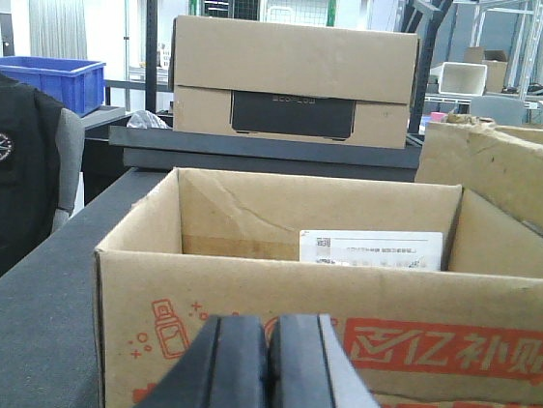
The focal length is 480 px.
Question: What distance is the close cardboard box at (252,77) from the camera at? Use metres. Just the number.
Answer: 0.938

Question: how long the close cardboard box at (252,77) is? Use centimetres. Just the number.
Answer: 46.7

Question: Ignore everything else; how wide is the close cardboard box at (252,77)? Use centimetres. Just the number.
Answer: 21.2

